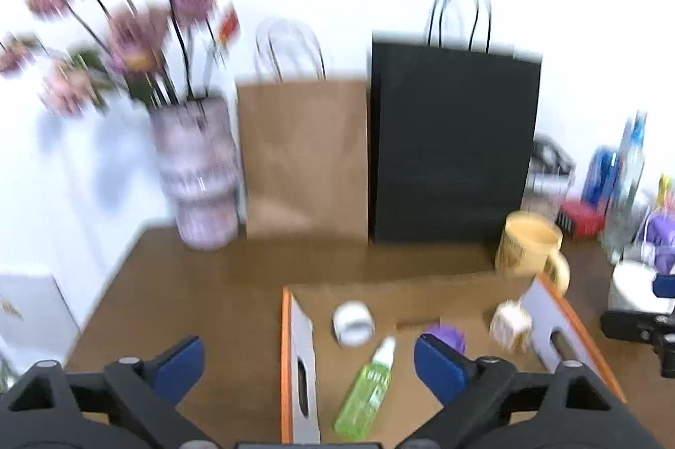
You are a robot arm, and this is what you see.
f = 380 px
distance from the white tape roll near x=353, y=326 to the black bag near x=452, y=122 = 32.3 cm
distance from the cardboard box near x=319, y=372 to the yellow mug near x=531, y=239 = 38.0 cm
the white tape roll near x=353, y=326_width = 4.6 cm
